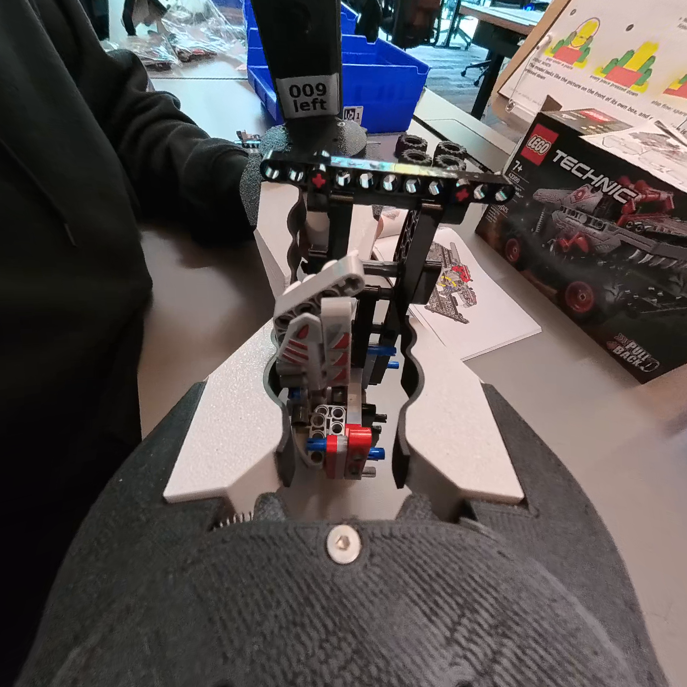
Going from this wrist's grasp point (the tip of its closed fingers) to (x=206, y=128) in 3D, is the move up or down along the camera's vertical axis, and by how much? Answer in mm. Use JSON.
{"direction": "up", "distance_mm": 366}

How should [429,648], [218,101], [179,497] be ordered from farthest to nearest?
[218,101] → [179,497] → [429,648]

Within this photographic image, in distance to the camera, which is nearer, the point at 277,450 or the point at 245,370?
the point at 277,450

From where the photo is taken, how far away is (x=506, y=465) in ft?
0.219

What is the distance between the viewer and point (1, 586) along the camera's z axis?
0.688 feet

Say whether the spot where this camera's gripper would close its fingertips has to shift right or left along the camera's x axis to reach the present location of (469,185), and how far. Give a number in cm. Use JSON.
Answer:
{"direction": "right", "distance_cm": 4.2}

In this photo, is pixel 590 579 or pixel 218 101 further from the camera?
pixel 218 101

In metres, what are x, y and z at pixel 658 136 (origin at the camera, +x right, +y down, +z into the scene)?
(0.309, -0.203, 0.282)

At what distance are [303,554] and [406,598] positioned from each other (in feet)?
0.056

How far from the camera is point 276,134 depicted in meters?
0.201

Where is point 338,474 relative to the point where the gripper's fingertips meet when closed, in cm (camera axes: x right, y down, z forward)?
(-0.2, 7.6, -1.8)

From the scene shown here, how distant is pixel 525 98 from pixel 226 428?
0.589 metres

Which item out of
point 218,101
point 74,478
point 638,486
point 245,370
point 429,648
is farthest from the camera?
point 218,101

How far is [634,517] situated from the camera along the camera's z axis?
214 millimetres

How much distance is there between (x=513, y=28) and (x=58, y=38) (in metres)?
2.205

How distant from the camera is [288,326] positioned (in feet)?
0.302

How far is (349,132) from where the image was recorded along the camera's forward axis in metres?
0.198

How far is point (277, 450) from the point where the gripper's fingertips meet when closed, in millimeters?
93

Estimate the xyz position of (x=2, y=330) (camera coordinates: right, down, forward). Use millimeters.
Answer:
(-185, -7, 156)

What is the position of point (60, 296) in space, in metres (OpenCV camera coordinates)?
(-0.182, -0.030, 0.185)

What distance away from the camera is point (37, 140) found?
188 mm

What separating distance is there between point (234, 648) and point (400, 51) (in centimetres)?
83.0

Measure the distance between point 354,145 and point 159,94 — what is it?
271 mm

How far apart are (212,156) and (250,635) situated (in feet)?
1.142

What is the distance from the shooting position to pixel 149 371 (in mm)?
238

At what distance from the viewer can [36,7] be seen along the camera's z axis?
0.227 metres

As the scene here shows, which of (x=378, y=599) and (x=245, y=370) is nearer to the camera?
(x=378, y=599)
